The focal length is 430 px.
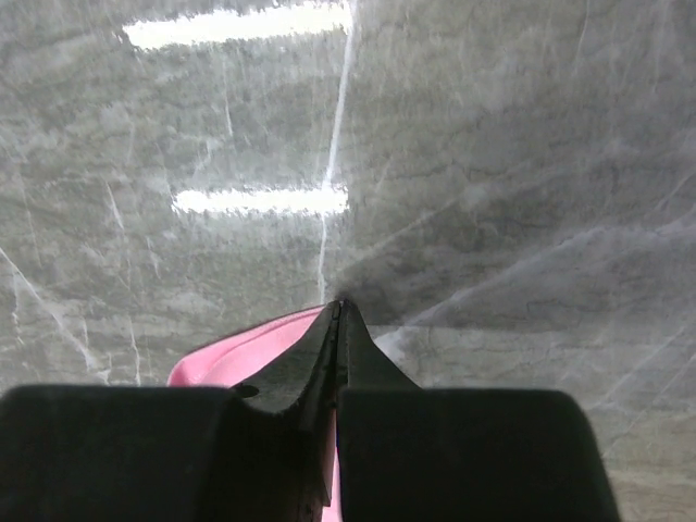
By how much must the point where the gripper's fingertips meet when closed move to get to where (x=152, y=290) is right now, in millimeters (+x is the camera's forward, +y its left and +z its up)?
(16, 74, 6)

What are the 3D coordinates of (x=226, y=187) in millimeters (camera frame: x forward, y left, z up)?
(134, 41, 22)

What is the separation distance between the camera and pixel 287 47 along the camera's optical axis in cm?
10.9

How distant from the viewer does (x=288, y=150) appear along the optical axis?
0.12 metres

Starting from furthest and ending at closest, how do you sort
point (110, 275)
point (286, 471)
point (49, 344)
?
point (49, 344), point (110, 275), point (286, 471)

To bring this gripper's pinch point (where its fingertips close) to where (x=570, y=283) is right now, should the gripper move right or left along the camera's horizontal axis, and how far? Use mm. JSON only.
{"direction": "right", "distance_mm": 70}

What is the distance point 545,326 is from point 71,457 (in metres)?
0.14

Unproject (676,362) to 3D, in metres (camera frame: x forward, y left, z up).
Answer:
(0.135, -0.103, -0.033)

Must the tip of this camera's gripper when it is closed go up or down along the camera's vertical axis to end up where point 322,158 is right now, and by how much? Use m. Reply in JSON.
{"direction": "up", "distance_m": 0.047}

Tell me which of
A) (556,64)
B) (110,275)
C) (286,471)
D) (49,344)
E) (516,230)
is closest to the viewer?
(286,471)

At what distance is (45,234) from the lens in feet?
0.53

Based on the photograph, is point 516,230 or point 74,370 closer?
point 516,230

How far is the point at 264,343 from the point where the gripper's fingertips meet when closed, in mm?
39

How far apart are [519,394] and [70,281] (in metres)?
0.19

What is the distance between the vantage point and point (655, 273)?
0.398 feet

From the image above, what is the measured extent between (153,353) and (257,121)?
119 mm

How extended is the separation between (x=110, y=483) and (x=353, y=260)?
0.11 meters

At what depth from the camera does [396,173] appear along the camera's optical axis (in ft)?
0.40

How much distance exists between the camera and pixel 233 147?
12.7cm

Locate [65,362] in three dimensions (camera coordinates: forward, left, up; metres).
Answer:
(0.202, 0.139, -0.050)

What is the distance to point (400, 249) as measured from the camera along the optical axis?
0.439 ft

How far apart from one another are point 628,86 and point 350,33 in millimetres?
67

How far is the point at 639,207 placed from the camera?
11.2 centimetres

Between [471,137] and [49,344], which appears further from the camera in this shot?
[49,344]

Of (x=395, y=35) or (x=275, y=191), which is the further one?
(x=275, y=191)

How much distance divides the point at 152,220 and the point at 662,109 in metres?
0.15

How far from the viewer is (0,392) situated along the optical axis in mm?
229
